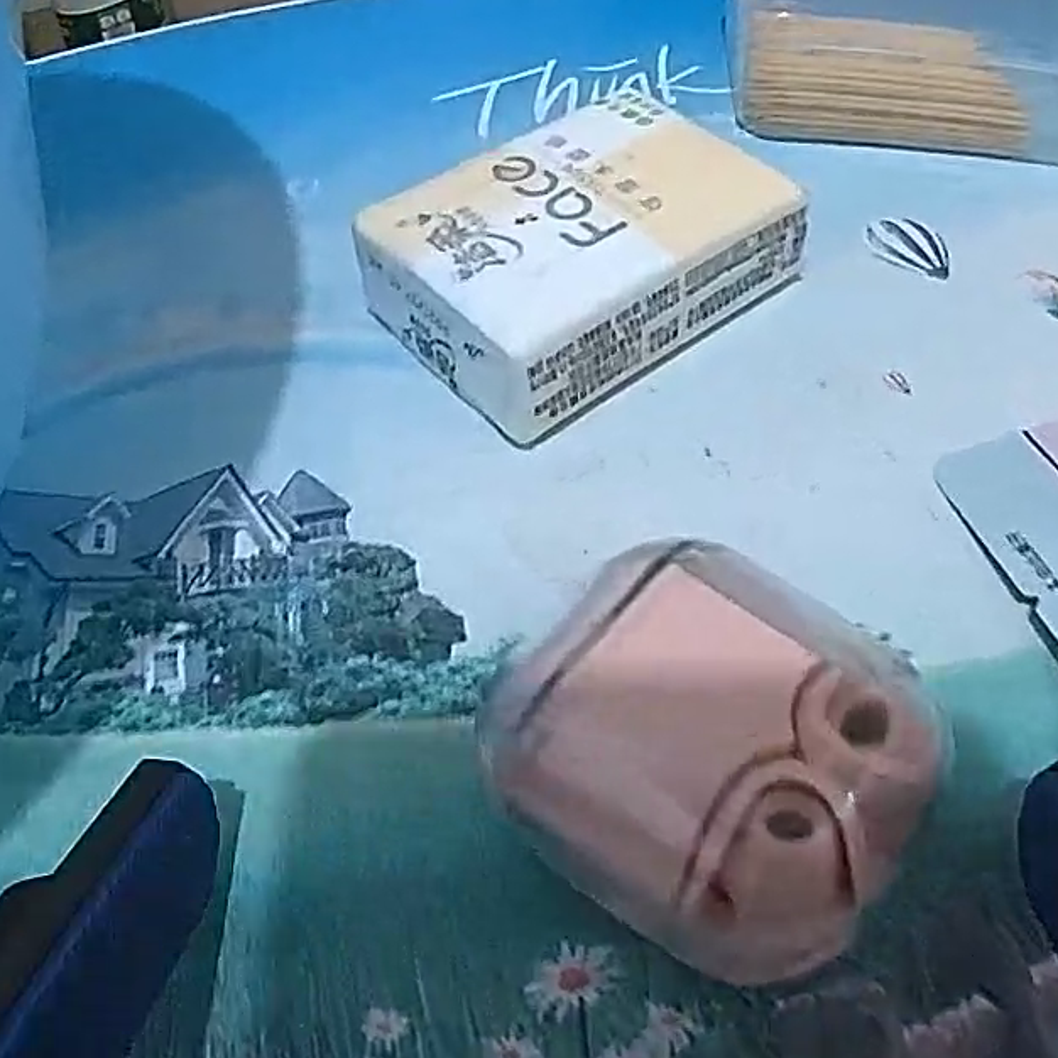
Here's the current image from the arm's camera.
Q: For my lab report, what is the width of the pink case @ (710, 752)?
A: About 43mm.
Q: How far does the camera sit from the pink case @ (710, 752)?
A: About 99mm.
